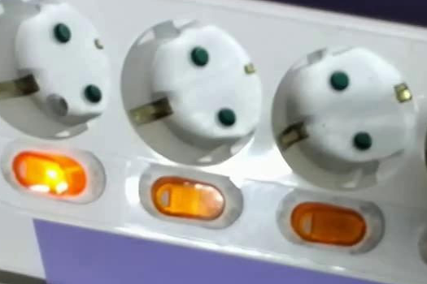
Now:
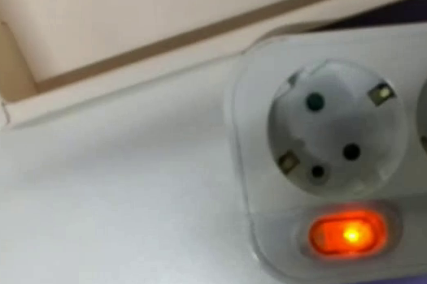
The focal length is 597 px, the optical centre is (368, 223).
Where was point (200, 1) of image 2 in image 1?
out of view
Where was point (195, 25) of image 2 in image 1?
out of view
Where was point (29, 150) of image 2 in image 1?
out of view
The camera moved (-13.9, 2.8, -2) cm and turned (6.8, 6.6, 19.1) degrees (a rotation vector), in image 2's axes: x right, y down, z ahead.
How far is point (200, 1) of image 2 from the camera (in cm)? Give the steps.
Same point in image 1: out of view, so can't triangulate
Depth ≈ 19.1 cm
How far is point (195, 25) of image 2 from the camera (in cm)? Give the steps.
Same point in image 1: out of view, so can't triangulate
Depth ≈ 19.2 cm
